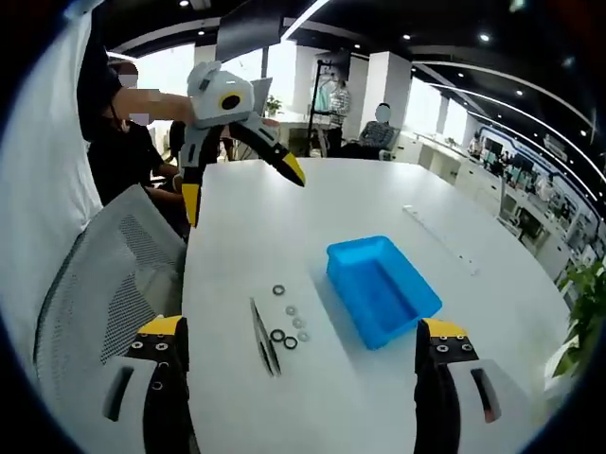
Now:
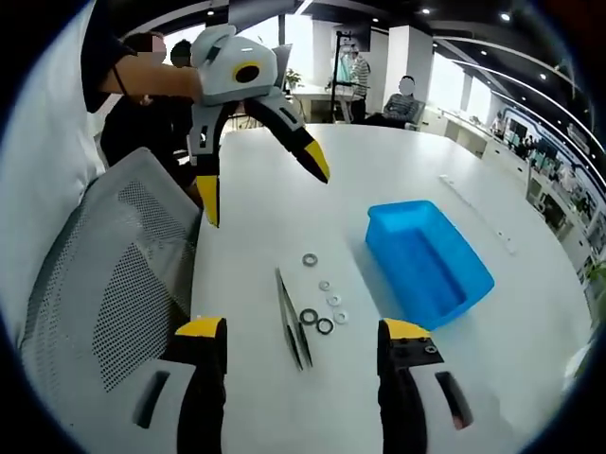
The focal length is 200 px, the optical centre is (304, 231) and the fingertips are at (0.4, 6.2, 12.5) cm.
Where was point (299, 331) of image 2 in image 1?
[270, 347]
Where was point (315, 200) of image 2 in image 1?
[285, 236]
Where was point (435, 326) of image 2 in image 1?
[384, 341]
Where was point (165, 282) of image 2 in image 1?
[155, 311]
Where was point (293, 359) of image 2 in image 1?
[265, 370]
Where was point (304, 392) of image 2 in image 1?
[274, 397]
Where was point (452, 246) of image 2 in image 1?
[404, 273]
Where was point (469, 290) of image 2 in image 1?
[419, 310]
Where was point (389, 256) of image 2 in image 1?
[344, 286]
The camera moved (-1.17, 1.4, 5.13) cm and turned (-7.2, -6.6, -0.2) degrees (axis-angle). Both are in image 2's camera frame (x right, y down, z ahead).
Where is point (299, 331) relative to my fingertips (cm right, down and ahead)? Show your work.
Match in image 1: (270, 347)
Lens distortion: too large to triangulate
Estimated depth ≈ 18.2 cm
Right of the camera ≈ -0.5 cm
Down from the camera ≈ 10.1 cm
Offset = (right, down, depth) - fingertips = (-0.5, 10.1, 18.2) - (0.4, 6.2, 12.5) = (-0.9, 3.9, 5.7) cm
Between the fingers? no
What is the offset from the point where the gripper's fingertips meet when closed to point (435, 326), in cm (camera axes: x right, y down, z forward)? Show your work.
Match in image 1: (384, 341)
Lens distortion: too large to triangulate
Estimated depth ≈ 14.3 cm
Right of the camera ≈ 12.3 cm
Down from the camera ≈ 9.0 cm
Offset = (right, down, depth) - fingertips = (12.3, 9.0, 14.3) - (0.4, 6.2, 12.5) = (11.9, 2.8, 1.8) cm
Between the fingers? no
